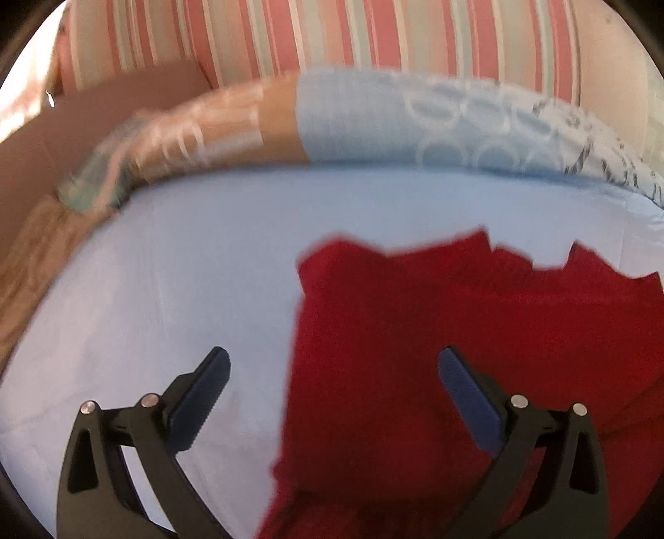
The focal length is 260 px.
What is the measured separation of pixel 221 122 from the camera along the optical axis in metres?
0.417

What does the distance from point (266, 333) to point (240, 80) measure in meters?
1.555

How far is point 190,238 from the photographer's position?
31.9 cm

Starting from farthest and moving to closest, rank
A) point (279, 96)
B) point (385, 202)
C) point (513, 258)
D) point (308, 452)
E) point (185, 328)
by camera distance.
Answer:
point (279, 96), point (385, 202), point (185, 328), point (513, 258), point (308, 452)

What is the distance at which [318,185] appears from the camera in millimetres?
372

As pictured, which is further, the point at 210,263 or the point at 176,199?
the point at 176,199

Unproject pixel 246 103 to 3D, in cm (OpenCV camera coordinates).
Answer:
(-17.3, -34.0, 41.3)

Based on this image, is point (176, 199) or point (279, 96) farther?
point (176, 199)

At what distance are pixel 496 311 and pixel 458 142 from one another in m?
0.313

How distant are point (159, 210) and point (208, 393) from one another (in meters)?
0.490

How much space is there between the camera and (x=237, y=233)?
0.308 metres

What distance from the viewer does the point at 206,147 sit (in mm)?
443

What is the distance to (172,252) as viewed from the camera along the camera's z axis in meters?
0.301

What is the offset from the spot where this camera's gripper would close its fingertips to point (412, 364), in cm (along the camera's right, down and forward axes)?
(5.0, 2.2, 1.4)

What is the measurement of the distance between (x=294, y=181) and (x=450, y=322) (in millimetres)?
335

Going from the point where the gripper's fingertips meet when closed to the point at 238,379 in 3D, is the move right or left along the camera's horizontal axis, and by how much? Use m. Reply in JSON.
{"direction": "left", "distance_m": 0.067}

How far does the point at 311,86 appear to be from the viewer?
39.8 centimetres

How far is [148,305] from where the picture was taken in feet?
0.757

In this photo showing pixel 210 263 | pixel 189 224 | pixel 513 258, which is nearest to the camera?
pixel 513 258

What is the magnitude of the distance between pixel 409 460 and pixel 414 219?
0.788 ft

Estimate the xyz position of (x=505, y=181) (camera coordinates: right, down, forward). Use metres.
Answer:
(0.288, -0.151, 0.333)

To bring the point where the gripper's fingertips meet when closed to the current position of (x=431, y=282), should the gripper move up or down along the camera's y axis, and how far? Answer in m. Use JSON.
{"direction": "up", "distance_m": 0.027}

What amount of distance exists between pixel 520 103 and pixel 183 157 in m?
0.789

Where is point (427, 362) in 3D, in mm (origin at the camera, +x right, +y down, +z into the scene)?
(59, 57, 144)

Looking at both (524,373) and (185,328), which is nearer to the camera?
(524,373)

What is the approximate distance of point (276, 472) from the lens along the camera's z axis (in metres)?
0.110

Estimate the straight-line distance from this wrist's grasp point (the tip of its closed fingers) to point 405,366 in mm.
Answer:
52
